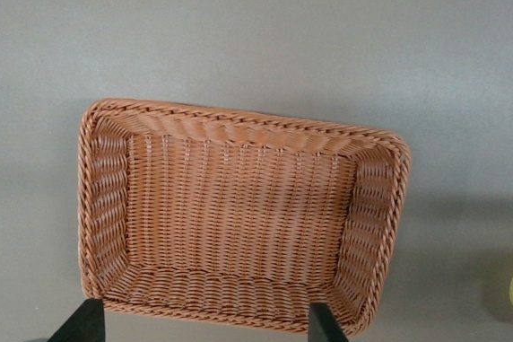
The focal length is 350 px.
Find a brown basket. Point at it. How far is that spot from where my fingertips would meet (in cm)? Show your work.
Where the fingertips would meet: pixel (207, 321), depth ≈ 16.4 cm
Brown basket: pixel (224, 216), depth ≈ 43.5 cm
Forward = object depth - fingertip depth = 43.5 - 16.4 = 27.1 cm
Right of the fingertips ≈ 0.5 cm
Down from the fingertips ≈ -2.8 cm
Total distance = √(forward² + right² + down²) = √(27.1² + 0.5² + (-2.8)²) = 27.2 cm
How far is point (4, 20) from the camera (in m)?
0.389
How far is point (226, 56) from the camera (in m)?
0.393
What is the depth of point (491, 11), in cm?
37.7
